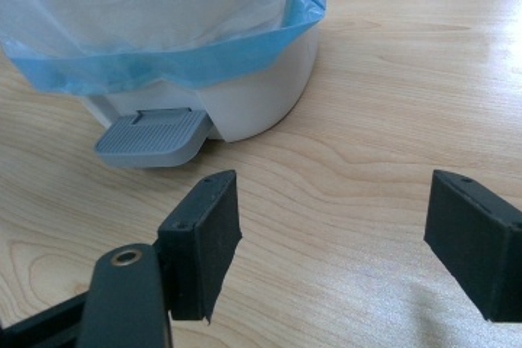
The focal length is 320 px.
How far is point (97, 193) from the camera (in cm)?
20.9
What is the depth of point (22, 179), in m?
0.23
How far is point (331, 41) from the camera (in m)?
0.28
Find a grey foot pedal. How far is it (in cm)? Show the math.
Position in the image: (155, 138)
Endpoints: (97, 141), (206, 136)
Size in the image = sqrt((206 - 97)^2 + (141 - 136)^2) = 109 px
Real size ≈ 6.8 cm
Depth = focal length * real size / size in the image = 320 * 6.8 / 109 = 20.0 cm
